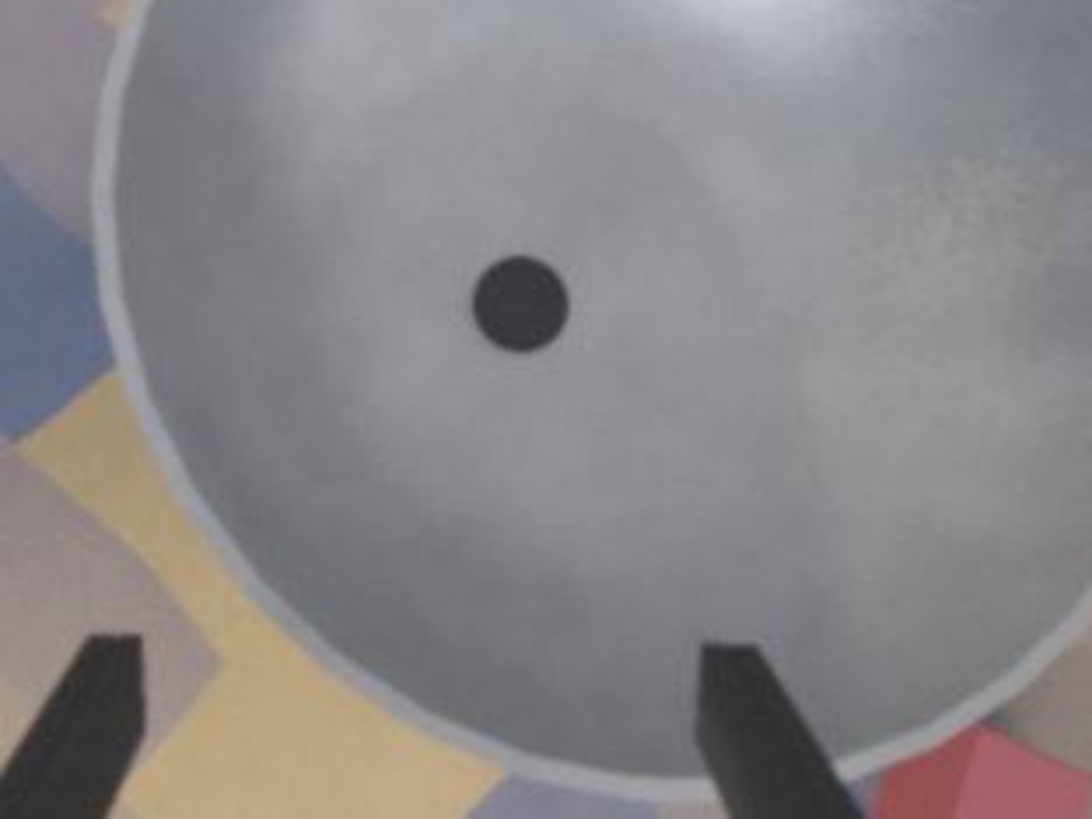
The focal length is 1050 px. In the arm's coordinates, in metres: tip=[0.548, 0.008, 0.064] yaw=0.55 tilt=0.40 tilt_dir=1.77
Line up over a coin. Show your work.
Coin: at (519, 302)
Going straight down, the gripper lands at: (358, 617)
Offset right in the picture ≈ 0.036 m
Offset up in the picture ≈ 0.058 m
Picture right, in the arm's axes = (cos(yaw), sin(yaw)) = (cos(0.55), sin(0.55)) = (0.853, 0.523)
Picture up, in the arm's axes = (-sin(yaw), cos(yaw)) = (-0.523, 0.853)
Move = offset right × picture right + offset up × picture up = 0.036 × (0.853, 0.523) + 0.058 × (-0.523, 0.853) = (0.000, 0.068) m
Target = tip + move = (0.548, 0.008) + (0.000, 0.068) = (0.548, 0.076) m
Distance to move = √(0.000² + 0.068²) = 0.068 m
Lined up before moving (within 0.02 m)? 0.068 ≥ 0.02, so no
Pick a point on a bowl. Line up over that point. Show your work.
Bowl: at (726, 194)
Going straight down, the gripper lands at: (358, 617)
Offset right in the picture ≈ 0.081 m
Offset up in the picture ≈ 0.084 m
Picture right, in the arm's axes = (cos(yaw), sin(yaw)) = (cos(0.55), sin(0.55)) = (0.853, 0.523)
Picture up, in the arm's axes = (-sin(yaw), cos(yaw)) = (-0.523, 0.853)
Move = offset right × picture right + offset up × picture up = 0.081 × (0.853, 0.523) + 0.084 × (-0.523, 0.853) = (0.025, 0.114) m
Target = tip + move = (0.548, 0.008) + (0.025, 0.114) = (0.573, 0.122) m
Distance to move = √(0.025² + 0.114²) = 0.117 m
Lined up before moving (within 0.02 m)? 0.117 ≥ 0.02, so no
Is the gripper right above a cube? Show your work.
Cube: at (992, 810)
Going straight down, the gripper lands at: (358, 617)
Offset right in the picture ≈ 0.116 m
Offset up in the picture ≈ -0.035 m
Picture right, in the arm's axes = (cos(yaw), sin(yaw)) = (cos(0.55), sin(0.55)) = (0.853, 0.523)
Picture up, in the arm's axes = (-sin(yaw), cos(yaw)) = (-0.523, 0.853)
Move = offset right × picture right + offset up × picture up = 0.116 × (0.853, 0.523) + (-0.035) × (-0.523, 0.853) = (0.117, 0.031) m
Target = tip + move = (0.548, 0.008) + (0.117, 0.031) = (0.665, 0.039) m
Distance to move = √(0.117² + 0.031²) = 0.121 m
Lined up (within 0.02 m)? 0.121 ≥ 0.02, so no
